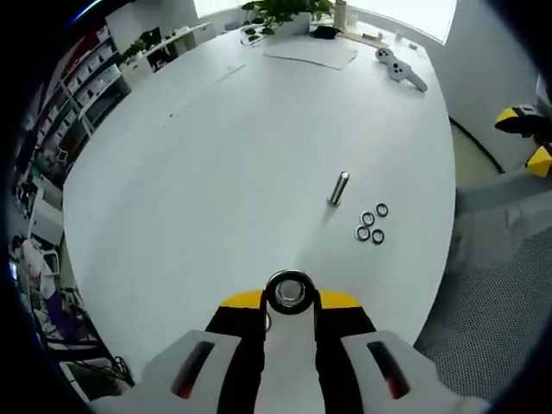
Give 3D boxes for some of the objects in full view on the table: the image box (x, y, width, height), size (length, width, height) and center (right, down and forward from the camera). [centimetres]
- metal bolt: [327, 171, 22, 36]; [1.1, 0.9, 6.1]; [6.6, -1.6, 18.8] cm

